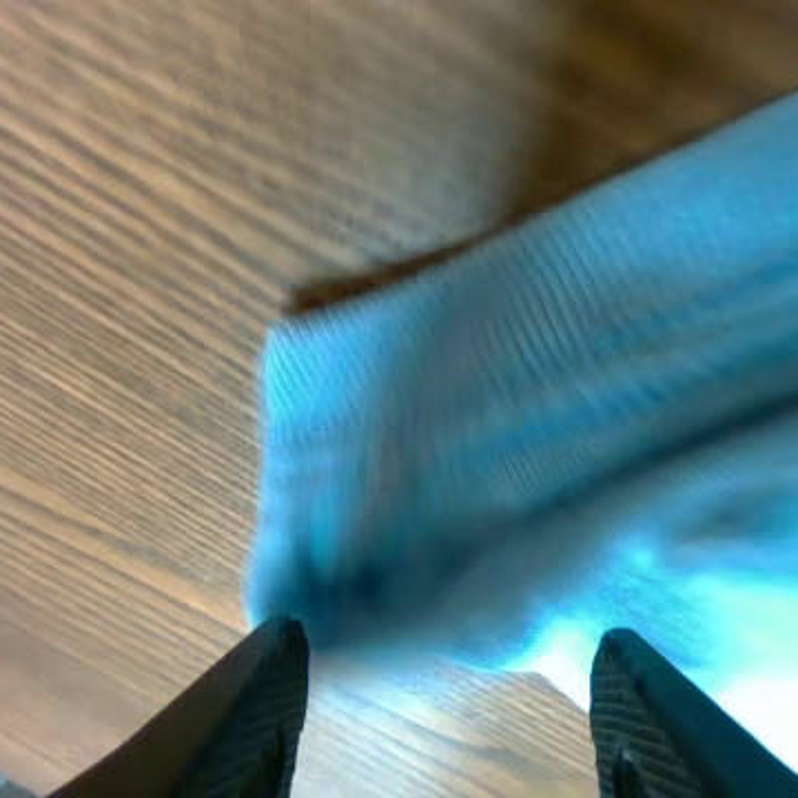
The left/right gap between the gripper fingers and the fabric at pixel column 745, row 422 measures 3.5cm right.
